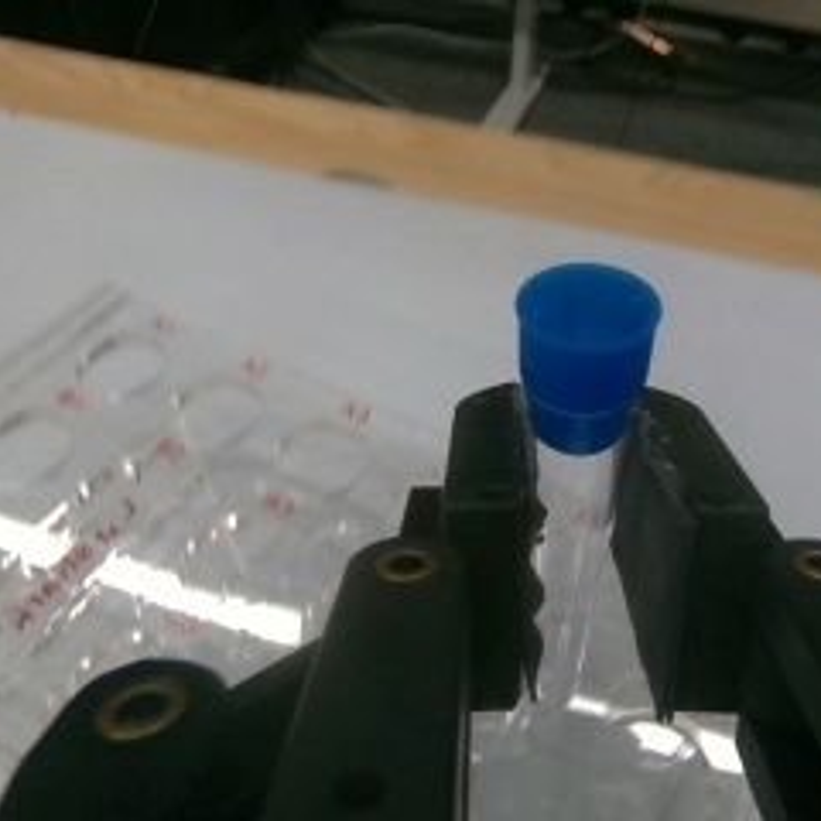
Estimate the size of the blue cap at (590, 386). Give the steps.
True span ≈ 1.9 cm
Edge pixels: (590, 265), (590, 453)
Apparent span = 453 - 265 = 188 px
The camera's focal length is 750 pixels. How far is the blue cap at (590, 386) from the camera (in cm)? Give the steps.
Depth = focal length * true span / apparent span = 750 * 1.9 / 188 = 7.6 cm
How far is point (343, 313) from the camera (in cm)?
26.2
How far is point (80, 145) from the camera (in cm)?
32.3
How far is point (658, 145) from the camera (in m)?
1.572
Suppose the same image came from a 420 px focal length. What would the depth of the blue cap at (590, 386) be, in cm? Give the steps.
Depth = focal length * true span / apparent span = 420 * 1.9 / 188 = 4.2 cm
